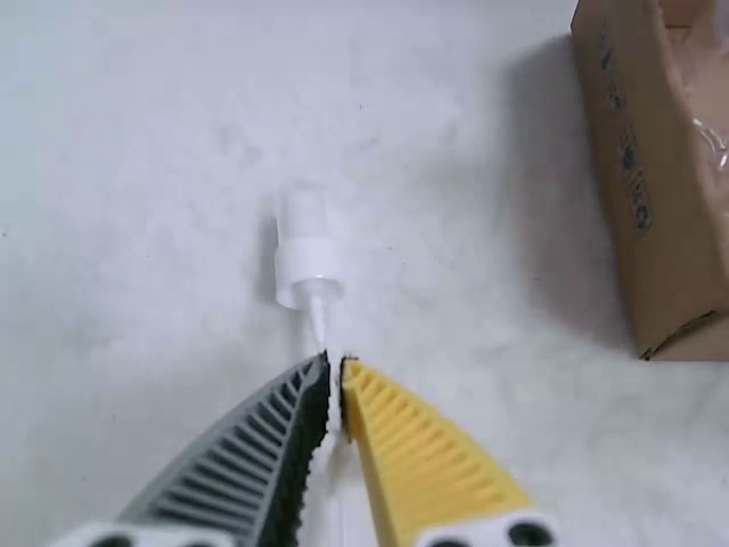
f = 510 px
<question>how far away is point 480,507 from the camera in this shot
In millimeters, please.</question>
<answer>82 millimeters</answer>
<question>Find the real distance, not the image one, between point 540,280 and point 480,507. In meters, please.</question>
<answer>0.112 meters</answer>
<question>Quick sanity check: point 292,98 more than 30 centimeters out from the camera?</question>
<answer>nope</answer>
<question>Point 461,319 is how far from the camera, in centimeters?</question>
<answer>17.4 centimeters</answer>
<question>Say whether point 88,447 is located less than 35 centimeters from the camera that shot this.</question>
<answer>yep</answer>
